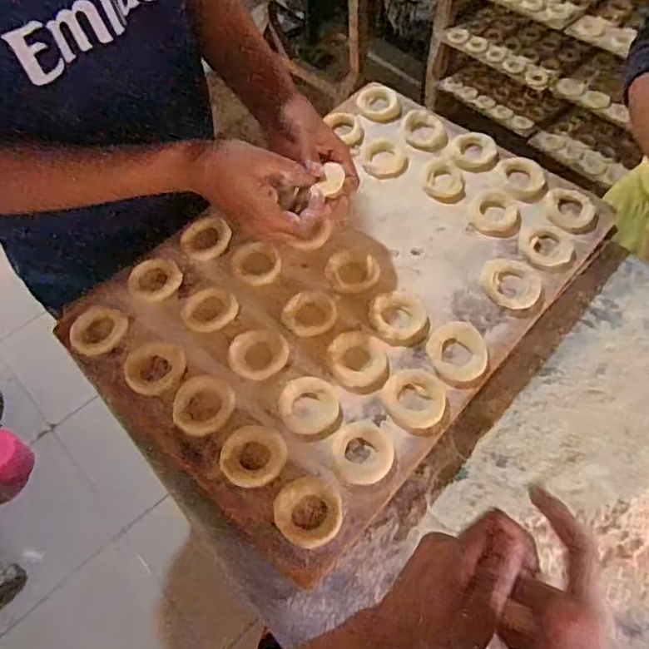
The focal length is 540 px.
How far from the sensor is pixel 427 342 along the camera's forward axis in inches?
24.02

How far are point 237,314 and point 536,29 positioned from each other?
1.64 metres

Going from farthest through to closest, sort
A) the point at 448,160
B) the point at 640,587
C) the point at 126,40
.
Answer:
the point at 448,160
the point at 126,40
the point at 640,587

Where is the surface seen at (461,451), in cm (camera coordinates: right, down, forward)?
(15.0, 13.9, 59.1)

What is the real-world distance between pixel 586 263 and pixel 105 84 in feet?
1.97

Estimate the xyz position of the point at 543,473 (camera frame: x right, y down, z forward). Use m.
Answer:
(0.228, 0.155, 0.562)

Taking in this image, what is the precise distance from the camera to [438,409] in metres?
0.57

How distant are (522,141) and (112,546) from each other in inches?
68.77

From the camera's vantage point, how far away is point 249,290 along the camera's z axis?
0.65 m

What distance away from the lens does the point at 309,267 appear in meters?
0.67

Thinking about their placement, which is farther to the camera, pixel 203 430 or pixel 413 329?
pixel 413 329

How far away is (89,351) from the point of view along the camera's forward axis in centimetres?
61.1

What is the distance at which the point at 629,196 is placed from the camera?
81.2 centimetres

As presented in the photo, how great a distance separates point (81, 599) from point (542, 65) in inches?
79.47

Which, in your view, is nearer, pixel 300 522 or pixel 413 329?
pixel 300 522

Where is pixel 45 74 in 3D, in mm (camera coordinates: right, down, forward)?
(-276, -247, 534)

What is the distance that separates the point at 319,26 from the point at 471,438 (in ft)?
7.72

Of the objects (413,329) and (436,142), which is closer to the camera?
(413,329)

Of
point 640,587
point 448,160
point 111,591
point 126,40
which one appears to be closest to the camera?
point 640,587

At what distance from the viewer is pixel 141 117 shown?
2.138ft

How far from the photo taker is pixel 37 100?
58.7 centimetres

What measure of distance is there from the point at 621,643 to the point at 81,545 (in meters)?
1.51

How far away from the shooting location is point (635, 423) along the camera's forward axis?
58.4cm
